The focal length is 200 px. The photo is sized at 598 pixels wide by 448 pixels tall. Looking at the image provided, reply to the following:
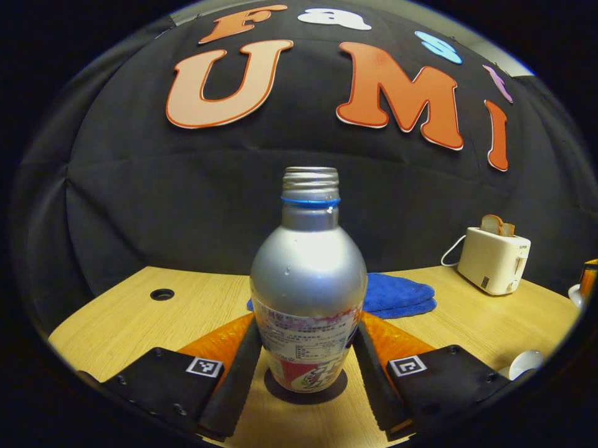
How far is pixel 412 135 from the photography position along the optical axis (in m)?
0.380

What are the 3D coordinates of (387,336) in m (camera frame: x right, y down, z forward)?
(0.048, 0.069, 0.084)

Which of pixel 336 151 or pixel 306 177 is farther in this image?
pixel 336 151

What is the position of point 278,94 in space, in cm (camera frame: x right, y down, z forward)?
(-4.4, -30.5, 32.9)

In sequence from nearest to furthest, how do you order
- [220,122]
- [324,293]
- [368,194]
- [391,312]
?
1. [324,293]
2. [391,312]
3. [220,122]
4. [368,194]

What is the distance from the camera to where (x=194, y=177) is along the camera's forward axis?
14.40 inches

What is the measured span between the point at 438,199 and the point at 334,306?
53.8cm

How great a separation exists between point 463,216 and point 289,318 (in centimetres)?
65.0

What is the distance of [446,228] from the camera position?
478 mm

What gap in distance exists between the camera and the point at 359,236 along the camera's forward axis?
44.6 centimetres

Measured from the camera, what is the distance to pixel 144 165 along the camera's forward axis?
34.3 cm

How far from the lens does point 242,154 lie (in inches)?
14.27

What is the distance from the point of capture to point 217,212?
15.53 inches

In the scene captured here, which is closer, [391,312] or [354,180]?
[391,312]

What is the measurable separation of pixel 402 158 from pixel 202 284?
0.541 metres

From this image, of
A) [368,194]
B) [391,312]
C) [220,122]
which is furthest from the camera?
[368,194]

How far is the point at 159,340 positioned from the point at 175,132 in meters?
0.440

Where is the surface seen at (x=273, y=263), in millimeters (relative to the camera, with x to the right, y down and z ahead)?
(-10, 18, 79)

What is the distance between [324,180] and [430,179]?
19.30 inches

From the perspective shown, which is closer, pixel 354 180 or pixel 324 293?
pixel 324 293

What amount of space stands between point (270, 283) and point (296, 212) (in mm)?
35

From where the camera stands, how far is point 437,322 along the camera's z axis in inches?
8.78

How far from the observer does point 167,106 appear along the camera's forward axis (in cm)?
30.9
